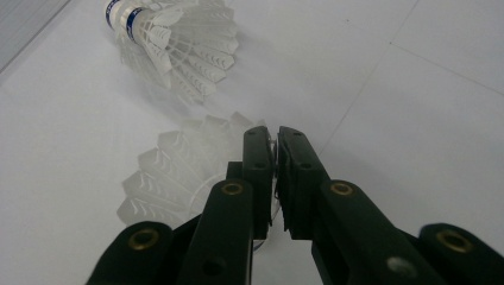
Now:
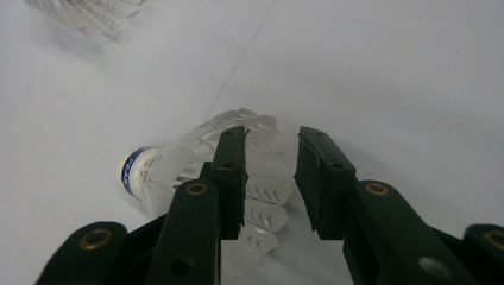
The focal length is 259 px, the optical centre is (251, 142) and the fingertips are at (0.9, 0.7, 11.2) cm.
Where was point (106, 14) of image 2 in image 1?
[194, 76]
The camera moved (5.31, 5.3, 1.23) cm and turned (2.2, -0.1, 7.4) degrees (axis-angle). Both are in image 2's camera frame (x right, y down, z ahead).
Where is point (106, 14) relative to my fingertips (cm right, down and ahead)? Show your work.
Same point in image 1: (194, 76)
Lens distortion: small
Without the rotation = (194, 76) rotated by (-2.2, 0.1, -7.4) degrees = (188, 94)
Disparity in x = 188 - 106 = 82 px
Pixels from centre = 188 - 251 = -63 px
Depth = (focal length × move right - pixels from centre × move ahead) / disparity = (259 × 5.31 - (-63) × 1.23) / 82 = (1375.29 - (-77.49)) / 82 = 1452.78 / 82 = 17.7 cm
Right of the camera ≈ -10.0 cm
Down from the camera ≈ -8.8 cm
Offset = (right, down, depth) - fingertips = (-10.0, -8.8, 17.7) - (0.9, 0.7, 11.2) = (-10.9, -9.5, 6.5) cm
Between the fingers? no
